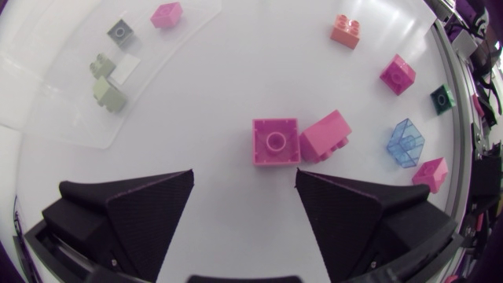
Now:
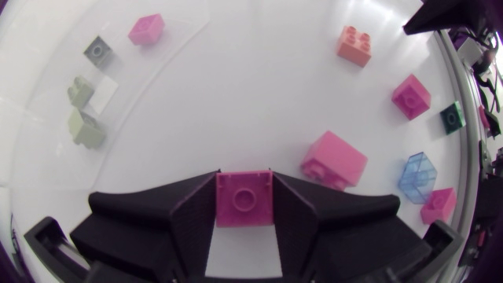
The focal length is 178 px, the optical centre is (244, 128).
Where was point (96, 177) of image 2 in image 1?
[114, 137]
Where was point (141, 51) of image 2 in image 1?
[160, 33]
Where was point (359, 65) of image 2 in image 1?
[350, 47]
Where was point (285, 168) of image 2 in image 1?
hidden
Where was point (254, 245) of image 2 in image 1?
[253, 192]
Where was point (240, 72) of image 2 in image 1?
[247, 50]
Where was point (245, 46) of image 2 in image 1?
[252, 30]
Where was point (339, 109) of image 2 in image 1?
[329, 81]
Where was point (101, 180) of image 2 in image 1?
[119, 140]
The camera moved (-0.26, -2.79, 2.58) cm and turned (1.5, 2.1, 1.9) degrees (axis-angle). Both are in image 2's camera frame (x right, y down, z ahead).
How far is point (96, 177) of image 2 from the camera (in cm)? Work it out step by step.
In image 1: (114, 137)
Lens distortion: too large to triangulate
Depth by eye ≈ 12.4 cm
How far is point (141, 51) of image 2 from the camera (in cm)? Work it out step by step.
In image 1: (160, 33)
Lens distortion: too large to triangulate
Depth by eye ≈ 16.8 cm
